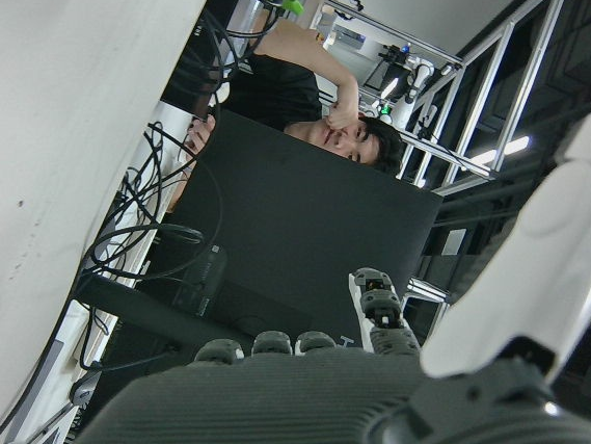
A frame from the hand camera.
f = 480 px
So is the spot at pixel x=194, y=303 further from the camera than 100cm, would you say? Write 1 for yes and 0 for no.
0
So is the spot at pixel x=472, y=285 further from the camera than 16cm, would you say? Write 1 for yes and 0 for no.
0
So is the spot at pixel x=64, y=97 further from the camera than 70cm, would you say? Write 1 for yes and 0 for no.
0
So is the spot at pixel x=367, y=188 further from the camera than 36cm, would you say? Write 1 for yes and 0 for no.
1
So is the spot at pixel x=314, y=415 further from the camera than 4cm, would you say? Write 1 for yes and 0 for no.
1
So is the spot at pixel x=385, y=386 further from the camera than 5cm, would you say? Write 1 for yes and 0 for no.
1
